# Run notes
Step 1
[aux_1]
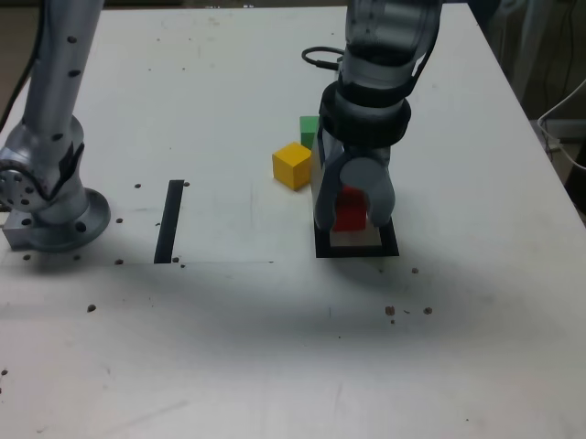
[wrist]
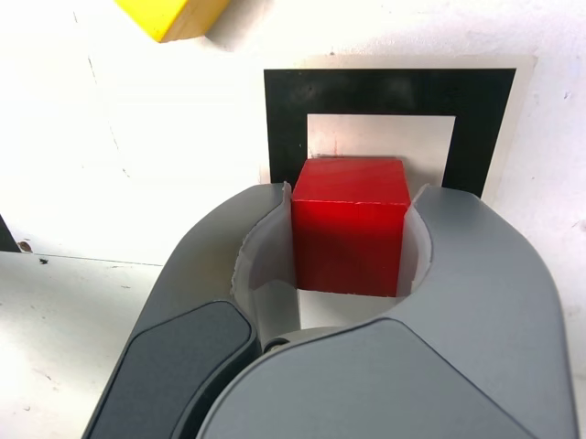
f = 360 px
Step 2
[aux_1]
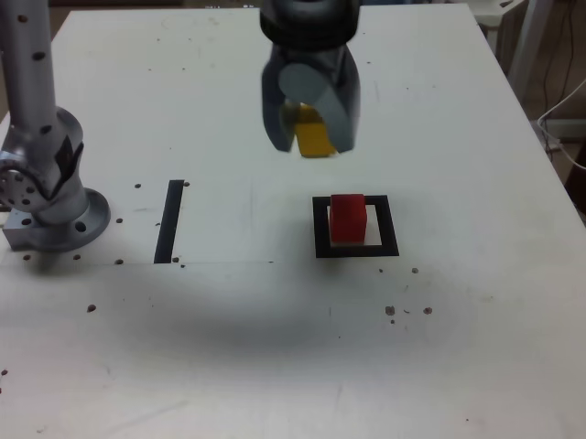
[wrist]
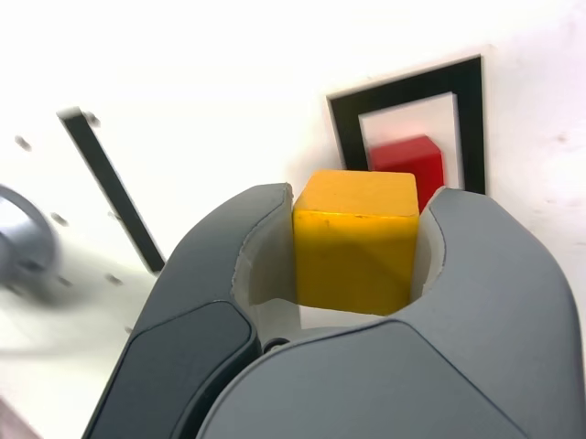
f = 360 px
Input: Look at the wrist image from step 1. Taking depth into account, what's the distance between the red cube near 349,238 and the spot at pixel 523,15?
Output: It comes to 4.0 inches.
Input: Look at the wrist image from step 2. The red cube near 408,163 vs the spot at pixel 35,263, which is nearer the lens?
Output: The red cube near 408,163.
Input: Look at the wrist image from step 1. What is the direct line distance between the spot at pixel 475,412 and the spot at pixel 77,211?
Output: The distance is about 8.6 inches.
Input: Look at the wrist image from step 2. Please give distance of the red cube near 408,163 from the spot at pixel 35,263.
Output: My estimate is 12.5 inches.
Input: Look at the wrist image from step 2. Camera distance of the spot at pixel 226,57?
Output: 9.1 inches from the camera.
